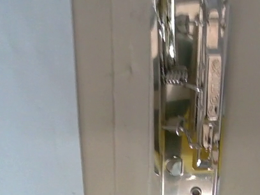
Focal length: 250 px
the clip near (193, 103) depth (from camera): 4.8 inches
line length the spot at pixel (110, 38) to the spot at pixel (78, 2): 0.9 inches
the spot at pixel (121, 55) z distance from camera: 5.0 inches
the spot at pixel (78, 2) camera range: 5.1 inches
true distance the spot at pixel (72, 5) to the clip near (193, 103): 3.0 inches
